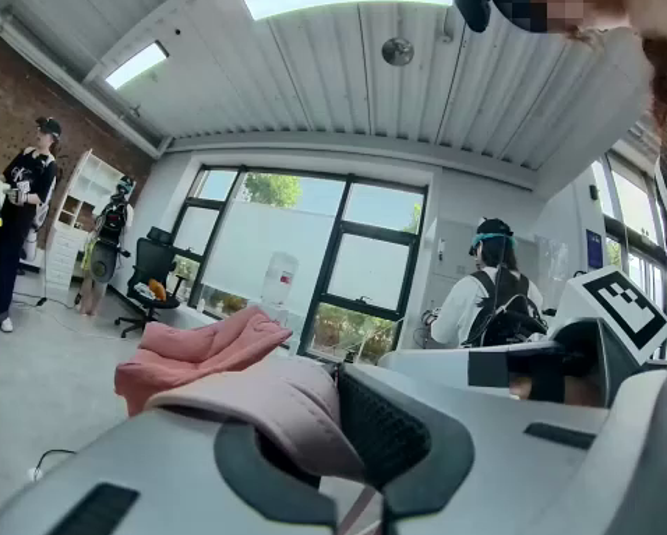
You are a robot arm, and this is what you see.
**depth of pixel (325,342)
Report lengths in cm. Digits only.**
234.2

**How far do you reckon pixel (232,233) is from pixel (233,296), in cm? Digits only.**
89.5

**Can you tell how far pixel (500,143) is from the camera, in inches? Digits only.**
67.3

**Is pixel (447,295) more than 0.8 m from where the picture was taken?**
Yes

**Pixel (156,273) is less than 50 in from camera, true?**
No

